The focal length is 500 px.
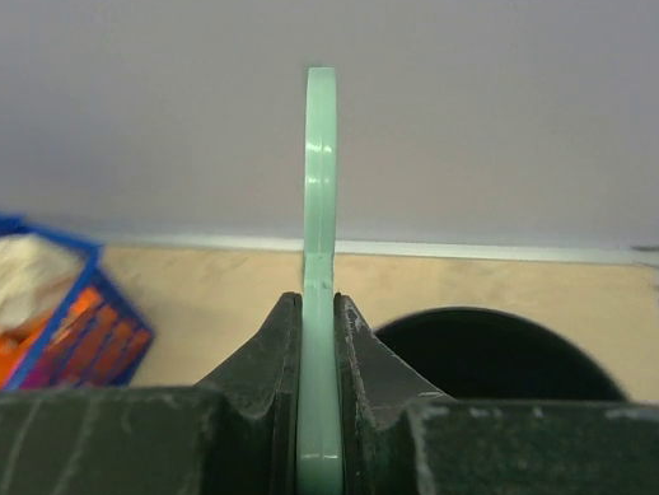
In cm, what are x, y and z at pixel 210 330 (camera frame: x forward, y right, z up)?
(69.7, -16.6, -11.5)

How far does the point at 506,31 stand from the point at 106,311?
0.521m

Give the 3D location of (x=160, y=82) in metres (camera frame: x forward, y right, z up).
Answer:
(0.556, -0.189, 0.186)

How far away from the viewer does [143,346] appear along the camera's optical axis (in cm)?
68.4

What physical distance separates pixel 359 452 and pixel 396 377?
0.021 meters

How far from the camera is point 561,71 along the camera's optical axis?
1.505ft

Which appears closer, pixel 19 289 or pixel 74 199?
pixel 19 289

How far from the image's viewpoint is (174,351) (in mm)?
689

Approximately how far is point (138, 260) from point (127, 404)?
81.4 centimetres

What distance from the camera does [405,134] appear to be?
555mm

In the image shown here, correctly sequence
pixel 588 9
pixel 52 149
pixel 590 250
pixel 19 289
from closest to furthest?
pixel 588 9 < pixel 19 289 < pixel 590 250 < pixel 52 149

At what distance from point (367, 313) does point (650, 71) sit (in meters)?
0.404

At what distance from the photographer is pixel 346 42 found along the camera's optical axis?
0.475 m

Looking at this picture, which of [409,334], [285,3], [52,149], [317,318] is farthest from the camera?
[52,149]

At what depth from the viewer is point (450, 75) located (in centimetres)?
48.3

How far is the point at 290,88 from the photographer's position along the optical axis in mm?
532

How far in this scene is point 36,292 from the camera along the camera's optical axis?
54.4cm

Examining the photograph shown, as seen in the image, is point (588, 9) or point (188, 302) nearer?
point (588, 9)

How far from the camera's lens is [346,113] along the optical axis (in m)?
0.547

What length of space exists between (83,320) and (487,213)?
0.503 meters

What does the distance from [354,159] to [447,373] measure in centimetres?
28.4

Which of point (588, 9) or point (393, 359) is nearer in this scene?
point (393, 359)

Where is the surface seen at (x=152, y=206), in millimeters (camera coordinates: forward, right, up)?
(767, -274, 63)
